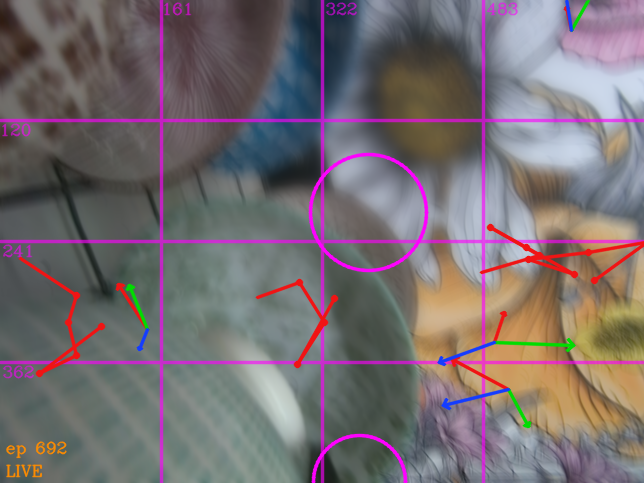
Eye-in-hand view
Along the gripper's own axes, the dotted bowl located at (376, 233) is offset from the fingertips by 0.048 m right, 0.026 m up and 0.098 m forward.
